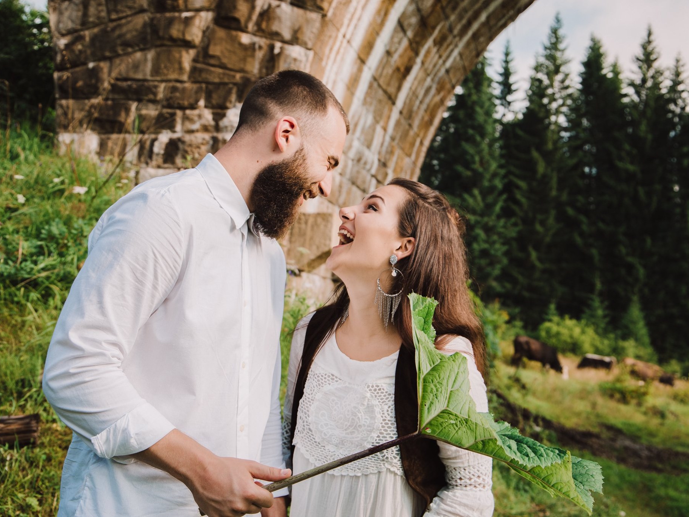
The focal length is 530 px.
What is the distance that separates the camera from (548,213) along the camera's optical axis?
21342mm

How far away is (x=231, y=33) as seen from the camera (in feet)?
12.9

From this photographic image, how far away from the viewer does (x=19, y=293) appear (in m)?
3.00

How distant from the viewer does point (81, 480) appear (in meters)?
1.24

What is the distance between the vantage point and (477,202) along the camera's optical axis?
69.4 feet

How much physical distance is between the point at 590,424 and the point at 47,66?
9.20 meters

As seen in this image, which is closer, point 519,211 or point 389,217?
point 389,217

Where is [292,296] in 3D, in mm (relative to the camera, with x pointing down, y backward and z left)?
(287, -4002, 392)

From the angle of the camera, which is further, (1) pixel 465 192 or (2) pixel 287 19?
(1) pixel 465 192

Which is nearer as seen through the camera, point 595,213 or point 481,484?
point 481,484

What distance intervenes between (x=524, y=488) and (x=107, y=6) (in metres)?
5.36

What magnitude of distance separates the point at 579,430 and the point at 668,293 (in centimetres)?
1269

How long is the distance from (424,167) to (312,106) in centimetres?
2299

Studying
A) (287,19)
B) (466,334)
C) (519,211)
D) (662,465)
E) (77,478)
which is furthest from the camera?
(519,211)

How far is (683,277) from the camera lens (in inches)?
723

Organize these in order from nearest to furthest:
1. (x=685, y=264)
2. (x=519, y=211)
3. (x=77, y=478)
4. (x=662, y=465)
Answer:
(x=77, y=478) → (x=662, y=465) → (x=685, y=264) → (x=519, y=211)

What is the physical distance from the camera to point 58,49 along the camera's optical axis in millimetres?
4299

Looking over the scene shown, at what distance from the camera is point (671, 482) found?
6761mm

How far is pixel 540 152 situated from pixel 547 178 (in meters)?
1.51

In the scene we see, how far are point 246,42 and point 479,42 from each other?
335 cm

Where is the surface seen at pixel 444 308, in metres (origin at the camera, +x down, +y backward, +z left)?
(0.17, -1.78, -0.34)

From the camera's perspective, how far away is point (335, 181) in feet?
15.8

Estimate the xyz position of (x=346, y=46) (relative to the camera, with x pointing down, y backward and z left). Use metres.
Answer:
(-1.77, -4.40, -0.02)
